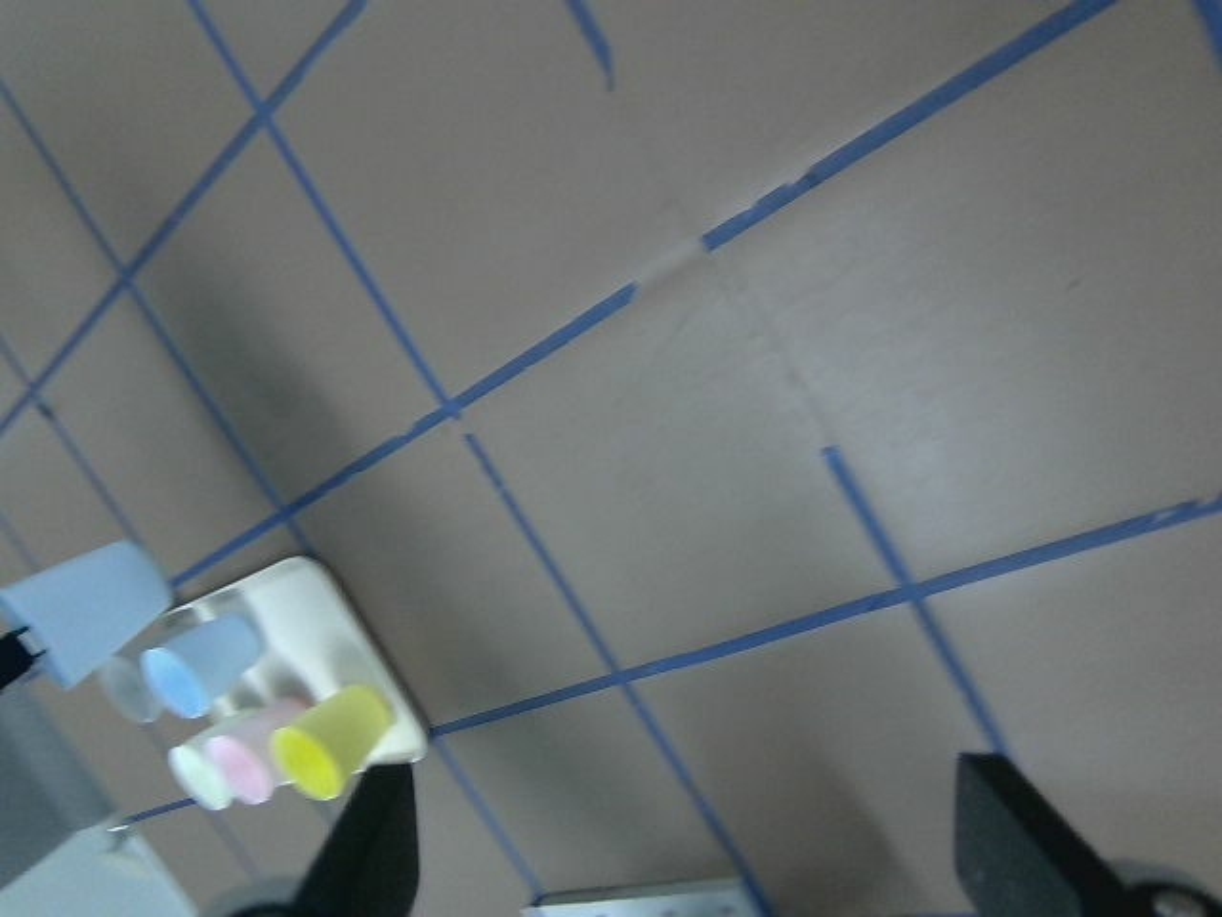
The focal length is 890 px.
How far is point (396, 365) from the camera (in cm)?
65.7
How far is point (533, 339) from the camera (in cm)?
58.9
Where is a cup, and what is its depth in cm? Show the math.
Pixel: (319, 749)
Edge pixels: (291, 778), (377, 691)
Size in the image = √((377 - 291)² + (778 - 691)²) = 122 px
Real size ≈ 10.6 cm
Distance = focal length · real size / size in the image = 890 · 10.6 / 122 = 77.3 cm
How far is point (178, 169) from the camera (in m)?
0.682
